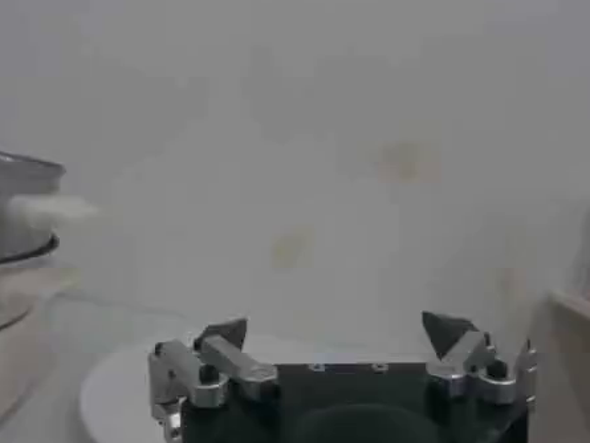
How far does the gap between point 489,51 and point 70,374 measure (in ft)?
2.351

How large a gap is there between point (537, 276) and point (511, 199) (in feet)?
0.451

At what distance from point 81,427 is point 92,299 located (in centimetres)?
34.9

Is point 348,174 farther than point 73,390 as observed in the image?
Yes

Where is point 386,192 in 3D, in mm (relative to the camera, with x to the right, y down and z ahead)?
(146, -45, 684)

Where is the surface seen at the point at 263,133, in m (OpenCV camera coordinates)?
(-0.049, -0.138, 0.681)

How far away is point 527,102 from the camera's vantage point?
65.9 cm

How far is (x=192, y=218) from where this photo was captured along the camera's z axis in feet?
2.294

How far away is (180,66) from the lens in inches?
27.00

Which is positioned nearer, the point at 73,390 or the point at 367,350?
the point at 73,390

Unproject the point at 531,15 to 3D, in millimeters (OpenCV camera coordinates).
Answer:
(364, -318, 642)

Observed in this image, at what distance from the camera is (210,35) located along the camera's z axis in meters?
0.671

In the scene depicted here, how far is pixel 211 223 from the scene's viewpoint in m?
0.699

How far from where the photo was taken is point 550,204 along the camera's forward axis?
2.222 feet

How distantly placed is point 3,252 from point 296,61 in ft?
1.576

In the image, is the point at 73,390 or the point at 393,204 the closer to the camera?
the point at 73,390

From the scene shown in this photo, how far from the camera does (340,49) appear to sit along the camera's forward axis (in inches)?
26.01

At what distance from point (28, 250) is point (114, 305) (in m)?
0.365

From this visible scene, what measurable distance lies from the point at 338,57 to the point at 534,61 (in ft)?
1.007

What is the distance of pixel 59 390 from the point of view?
0.450 m

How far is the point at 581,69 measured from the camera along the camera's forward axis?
0.650 metres
